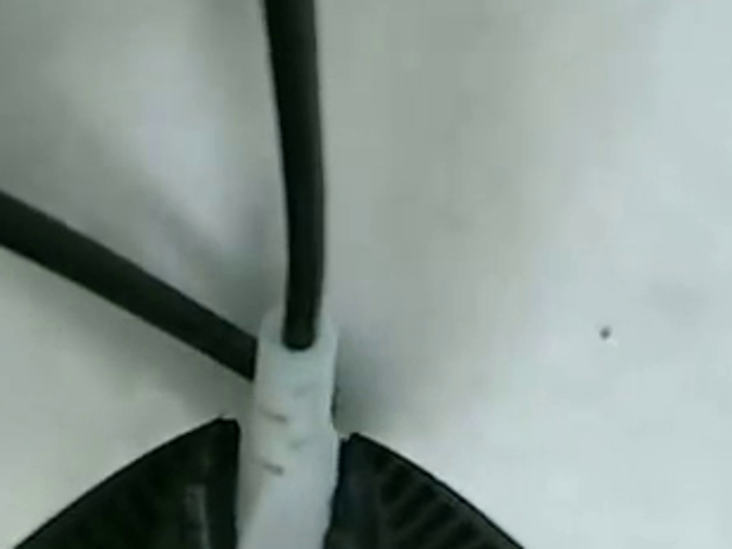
**Question:** Judge whether the white plug located at (293, 393) lies more than 2 inches away from the camera. Yes or no?
**Answer:** Yes

**Question:** Estimate depth: the point at (407, 274).
**Answer:** 4.5 inches

**Question:** Can you tell if the point at (139, 131) is more than 1.9 inches away from the camera? Yes or no?
**Answer:** Yes

**Question:** From this vantage point, how far off is the point at (424, 319)?
**Answer:** 4.7 inches

**Question:** What's the camera's distance to the point at (557, 177)?
**Answer:** 4.1 inches

**Question:** What distance is the point at (564, 205) from the camera at?
**Answer:** 4.1 inches

